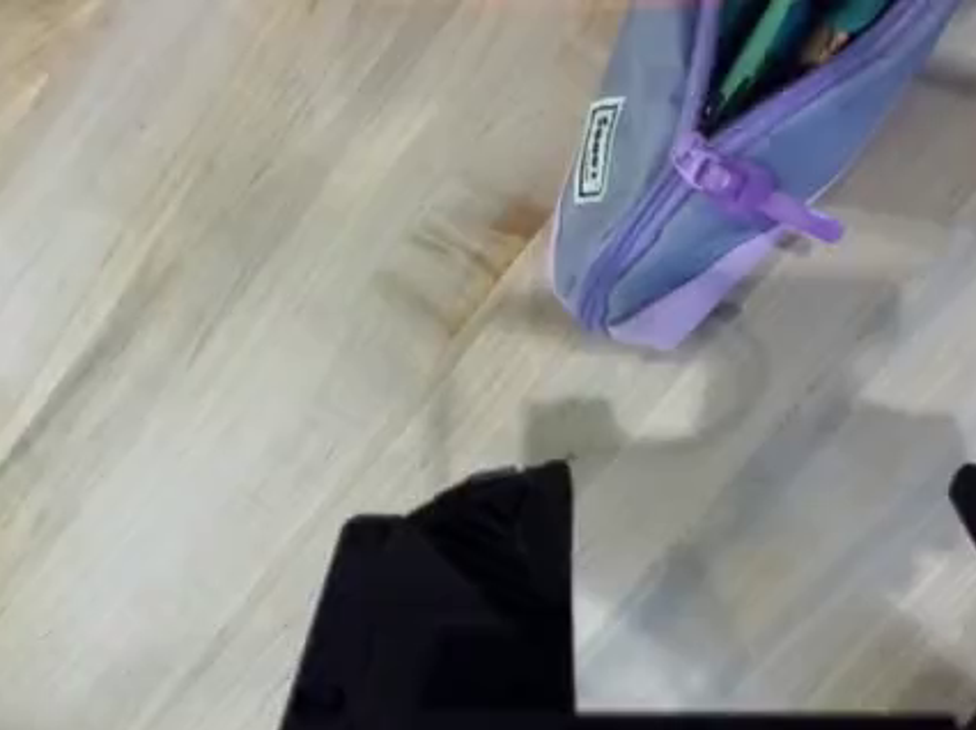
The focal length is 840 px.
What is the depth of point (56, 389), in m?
0.41
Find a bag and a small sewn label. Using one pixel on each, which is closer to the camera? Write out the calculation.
Bag: at (680, 198), depth: about 28.4 cm
Small sewn label: at (593, 168), depth: about 31.6 cm
Comparison: 28.4 < 31.6
Closer to the camera: bag
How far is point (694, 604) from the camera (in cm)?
38.4
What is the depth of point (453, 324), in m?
0.39
